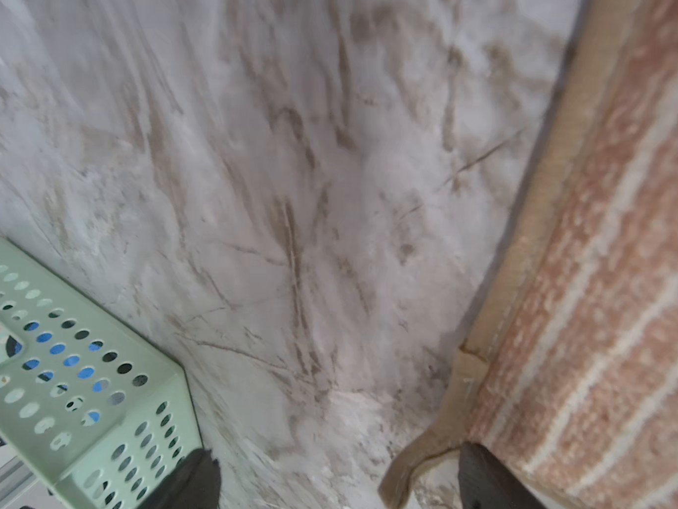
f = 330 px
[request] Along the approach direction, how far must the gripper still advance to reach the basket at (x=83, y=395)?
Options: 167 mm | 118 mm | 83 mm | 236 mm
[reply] 83 mm
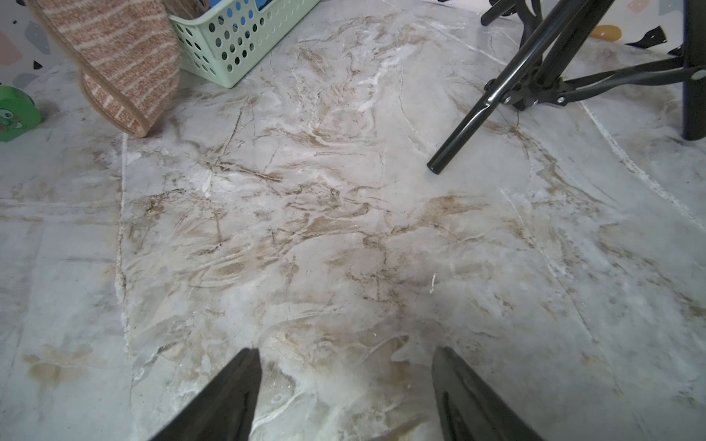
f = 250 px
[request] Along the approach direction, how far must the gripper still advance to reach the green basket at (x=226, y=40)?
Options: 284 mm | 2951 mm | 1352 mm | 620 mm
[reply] 284 mm
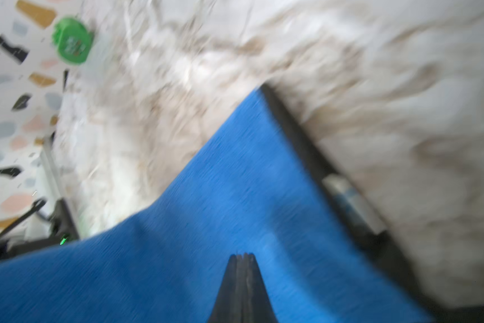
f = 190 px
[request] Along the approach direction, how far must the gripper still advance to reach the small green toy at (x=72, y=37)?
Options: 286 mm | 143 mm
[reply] 286 mm
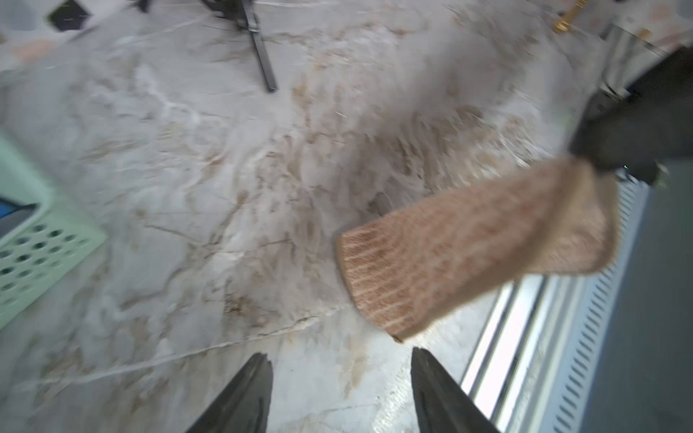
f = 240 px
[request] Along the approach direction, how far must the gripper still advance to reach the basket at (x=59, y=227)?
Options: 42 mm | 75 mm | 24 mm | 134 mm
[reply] 134 mm
